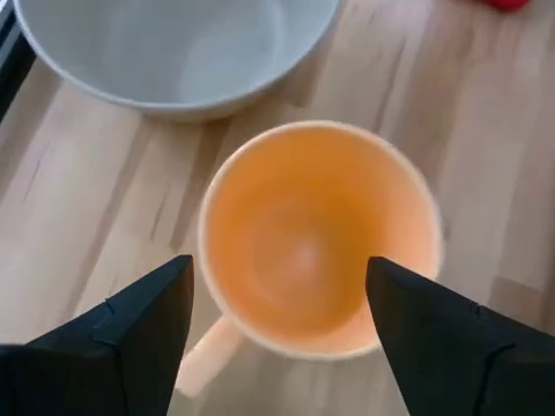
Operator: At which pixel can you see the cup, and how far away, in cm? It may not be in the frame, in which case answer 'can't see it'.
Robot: (319,238), 21.4cm
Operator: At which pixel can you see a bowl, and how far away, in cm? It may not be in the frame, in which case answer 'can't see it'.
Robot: (175,52), 25.1cm
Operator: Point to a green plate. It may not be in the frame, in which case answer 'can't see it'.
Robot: can't see it
